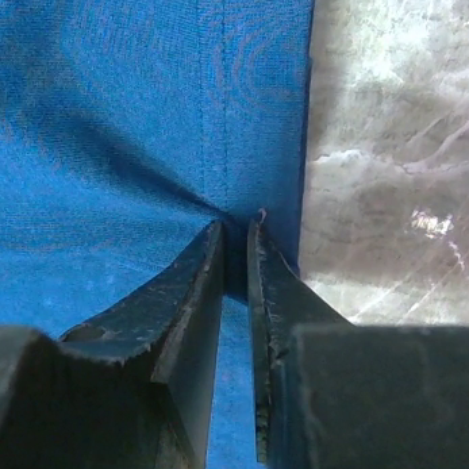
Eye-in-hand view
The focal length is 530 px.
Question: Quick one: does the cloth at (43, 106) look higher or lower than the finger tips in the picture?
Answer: higher

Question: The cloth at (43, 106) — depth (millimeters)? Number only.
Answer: 141

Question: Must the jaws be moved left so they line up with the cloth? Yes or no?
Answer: yes

